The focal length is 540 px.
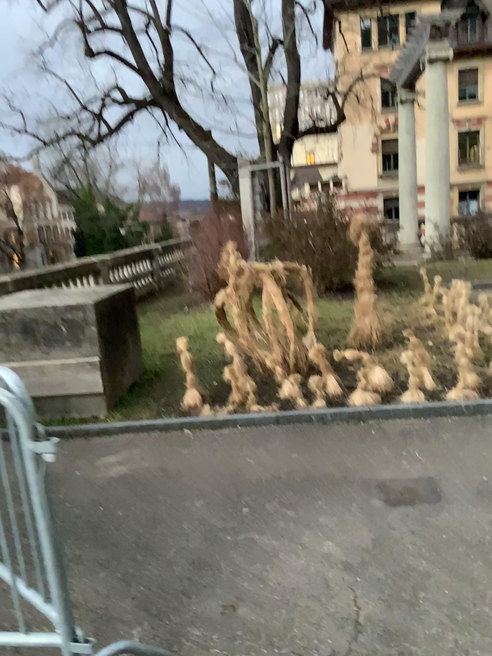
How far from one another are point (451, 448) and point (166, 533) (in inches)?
70.5

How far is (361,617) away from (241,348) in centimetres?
291

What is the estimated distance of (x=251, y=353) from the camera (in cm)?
466

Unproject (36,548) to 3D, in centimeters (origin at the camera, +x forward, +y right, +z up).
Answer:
(175, -67, -73)

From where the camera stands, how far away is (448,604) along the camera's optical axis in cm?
202

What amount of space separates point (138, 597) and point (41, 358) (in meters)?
2.62

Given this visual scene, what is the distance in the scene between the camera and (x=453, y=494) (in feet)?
9.19

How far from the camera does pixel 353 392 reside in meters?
4.08

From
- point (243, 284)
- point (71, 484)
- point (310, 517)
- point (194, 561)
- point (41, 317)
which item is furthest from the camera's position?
point (243, 284)

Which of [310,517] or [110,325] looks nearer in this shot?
[310,517]

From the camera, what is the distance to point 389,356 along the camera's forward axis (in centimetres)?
442

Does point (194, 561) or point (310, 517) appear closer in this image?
point (194, 561)

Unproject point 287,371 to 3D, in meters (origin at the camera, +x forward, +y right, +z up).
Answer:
(4.47, 0.35, -0.42)

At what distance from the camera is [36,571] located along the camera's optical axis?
5.89ft

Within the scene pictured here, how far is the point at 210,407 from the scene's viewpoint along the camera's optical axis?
4355 mm

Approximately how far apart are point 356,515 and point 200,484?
952mm

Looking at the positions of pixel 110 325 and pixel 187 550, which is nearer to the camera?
pixel 187 550

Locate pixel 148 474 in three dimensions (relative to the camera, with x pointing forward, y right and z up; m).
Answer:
(3.39, -0.60, -0.96)

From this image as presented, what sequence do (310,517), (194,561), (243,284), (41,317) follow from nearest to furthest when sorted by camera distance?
(194,561) < (310,517) < (41,317) < (243,284)

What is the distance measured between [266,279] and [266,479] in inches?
79.2

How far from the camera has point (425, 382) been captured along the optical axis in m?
4.03

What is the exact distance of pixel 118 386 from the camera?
4668 mm

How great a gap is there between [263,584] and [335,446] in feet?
4.73
